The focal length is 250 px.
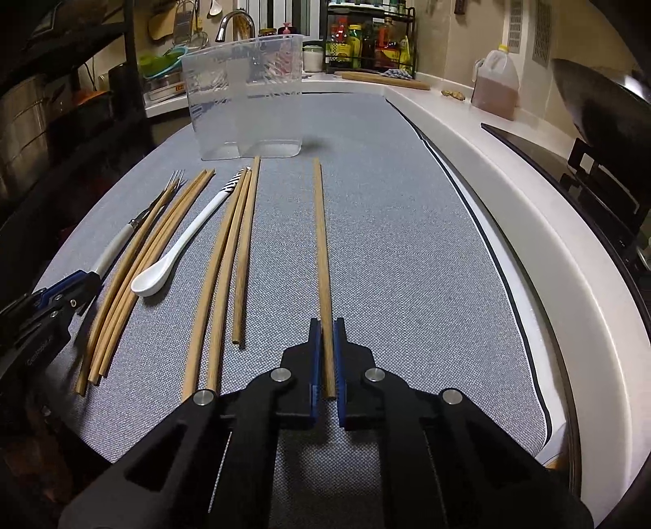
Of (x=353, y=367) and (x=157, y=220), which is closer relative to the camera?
(x=353, y=367)

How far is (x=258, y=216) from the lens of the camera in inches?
7.82

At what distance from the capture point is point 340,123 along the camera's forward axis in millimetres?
380

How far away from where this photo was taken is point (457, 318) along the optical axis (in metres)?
0.14

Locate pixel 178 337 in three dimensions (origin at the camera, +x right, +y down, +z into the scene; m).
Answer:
(-0.086, 0.042, 0.123)

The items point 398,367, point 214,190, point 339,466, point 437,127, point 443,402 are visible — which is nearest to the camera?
point 443,402

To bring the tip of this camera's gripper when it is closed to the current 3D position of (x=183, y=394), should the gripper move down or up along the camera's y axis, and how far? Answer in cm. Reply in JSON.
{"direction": "down", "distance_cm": 2.7}

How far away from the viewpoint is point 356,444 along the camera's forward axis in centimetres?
9.0

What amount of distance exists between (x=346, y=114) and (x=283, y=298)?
427mm

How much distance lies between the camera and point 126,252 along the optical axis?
170mm

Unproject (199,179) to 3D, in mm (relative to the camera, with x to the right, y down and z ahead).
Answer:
(-141, -98, 244)

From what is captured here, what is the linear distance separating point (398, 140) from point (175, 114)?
0.76 m

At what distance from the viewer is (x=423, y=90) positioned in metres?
0.63

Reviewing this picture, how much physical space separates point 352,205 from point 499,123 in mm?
484

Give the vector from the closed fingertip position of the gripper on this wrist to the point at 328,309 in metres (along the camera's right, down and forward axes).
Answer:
(0.001, -0.012, 0.010)

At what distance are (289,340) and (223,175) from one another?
0.21m

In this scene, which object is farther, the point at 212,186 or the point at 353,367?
the point at 212,186

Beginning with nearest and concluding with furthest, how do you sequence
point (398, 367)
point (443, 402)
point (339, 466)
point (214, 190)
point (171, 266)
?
point (443, 402) → point (339, 466) → point (398, 367) → point (171, 266) → point (214, 190)

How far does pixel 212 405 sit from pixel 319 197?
190 millimetres

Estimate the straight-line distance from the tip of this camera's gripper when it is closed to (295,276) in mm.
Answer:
45

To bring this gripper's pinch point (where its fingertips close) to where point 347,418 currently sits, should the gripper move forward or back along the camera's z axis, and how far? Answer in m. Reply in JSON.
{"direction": "back", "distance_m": 0.064}

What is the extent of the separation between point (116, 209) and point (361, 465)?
0.34m

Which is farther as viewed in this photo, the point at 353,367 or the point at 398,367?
the point at 398,367

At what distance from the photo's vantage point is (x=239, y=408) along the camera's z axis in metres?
0.06

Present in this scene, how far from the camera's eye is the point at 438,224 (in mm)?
195

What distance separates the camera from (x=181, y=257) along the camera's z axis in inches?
6.55

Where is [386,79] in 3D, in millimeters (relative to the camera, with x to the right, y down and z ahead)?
(191, -581, 601)
